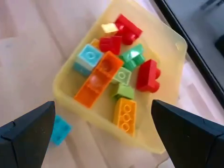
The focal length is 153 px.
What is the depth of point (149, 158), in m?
0.275
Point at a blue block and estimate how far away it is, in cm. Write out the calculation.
Pixel: (59, 129)
Endpoints: (58, 145), (64, 119)
Size in the image = √((64 − 58)² + (145 − 119)²) = 27 px
Physical size ≈ 3.6 cm
Distance = focal length × physical size / size in the image = 153 × 3.6 / 27 = 20.4 cm
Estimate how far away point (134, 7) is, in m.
0.319
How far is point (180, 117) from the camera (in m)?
0.077
